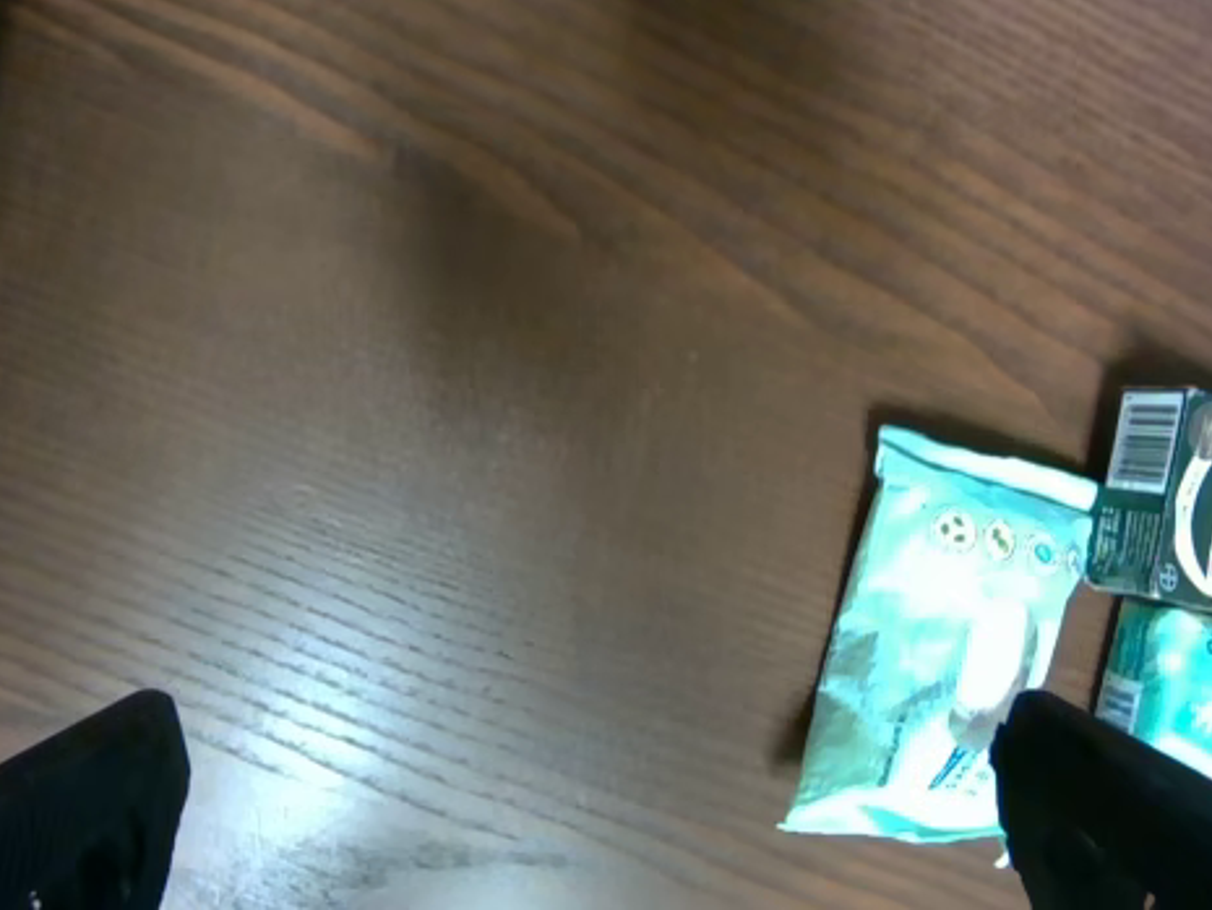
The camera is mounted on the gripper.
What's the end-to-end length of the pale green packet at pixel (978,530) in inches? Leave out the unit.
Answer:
4.6
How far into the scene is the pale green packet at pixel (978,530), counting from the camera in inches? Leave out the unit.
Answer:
9.6
